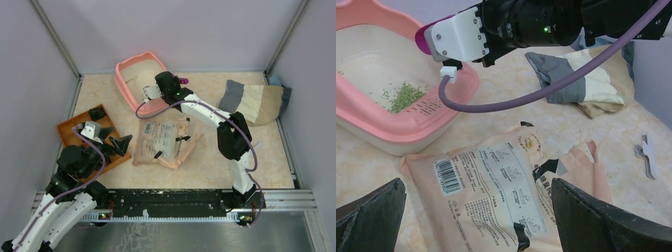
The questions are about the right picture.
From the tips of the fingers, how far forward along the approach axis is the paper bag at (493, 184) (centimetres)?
About 13.5 cm along the axis.
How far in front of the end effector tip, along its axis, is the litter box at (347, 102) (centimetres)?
23.4 cm ahead.
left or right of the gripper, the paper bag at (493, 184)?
Looks like right.
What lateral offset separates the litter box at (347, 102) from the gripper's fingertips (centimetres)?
Probably 21.2 cm left.
